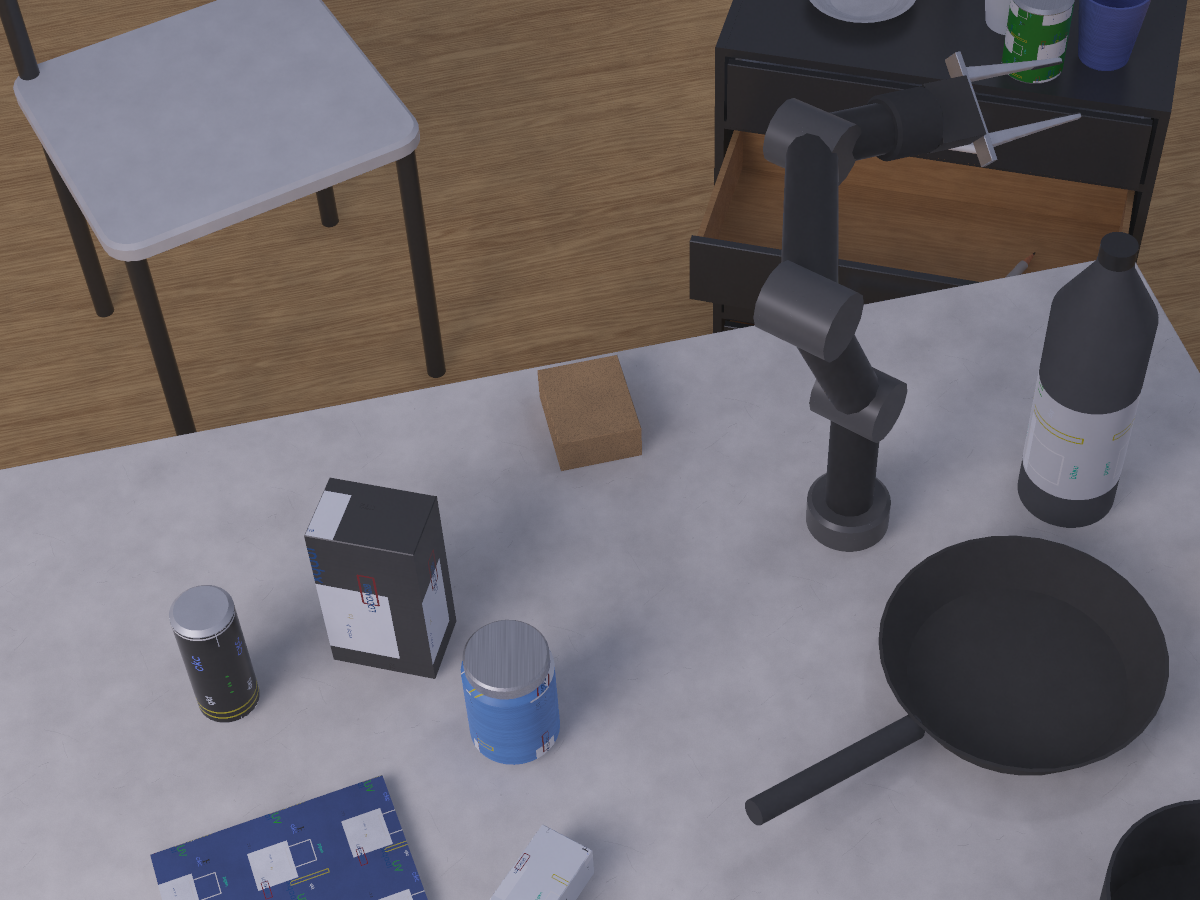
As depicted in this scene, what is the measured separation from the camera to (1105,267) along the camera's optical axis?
1619 millimetres

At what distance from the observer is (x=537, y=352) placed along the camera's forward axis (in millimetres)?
2998

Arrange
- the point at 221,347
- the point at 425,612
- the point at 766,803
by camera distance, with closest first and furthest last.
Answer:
the point at 766,803 → the point at 425,612 → the point at 221,347

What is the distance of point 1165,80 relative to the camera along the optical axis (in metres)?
2.430

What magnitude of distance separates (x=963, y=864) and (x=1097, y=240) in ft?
3.940

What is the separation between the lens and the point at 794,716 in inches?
67.01

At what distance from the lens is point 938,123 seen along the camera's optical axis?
171.6cm

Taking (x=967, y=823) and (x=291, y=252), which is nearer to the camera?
(x=967, y=823)

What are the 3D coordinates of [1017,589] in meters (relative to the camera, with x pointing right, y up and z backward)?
(0.368, -0.123, -1.774)

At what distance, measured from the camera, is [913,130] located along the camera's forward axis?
1705mm

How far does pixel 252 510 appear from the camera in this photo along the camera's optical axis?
1870mm

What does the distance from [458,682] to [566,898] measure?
242 millimetres

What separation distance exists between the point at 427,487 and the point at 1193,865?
0.753 metres

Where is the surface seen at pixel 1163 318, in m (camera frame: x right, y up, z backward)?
(0.556, 0.130, -1.986)

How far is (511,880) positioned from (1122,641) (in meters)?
0.567

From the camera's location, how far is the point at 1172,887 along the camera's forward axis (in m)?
1.581

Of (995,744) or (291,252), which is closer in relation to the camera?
(995,744)
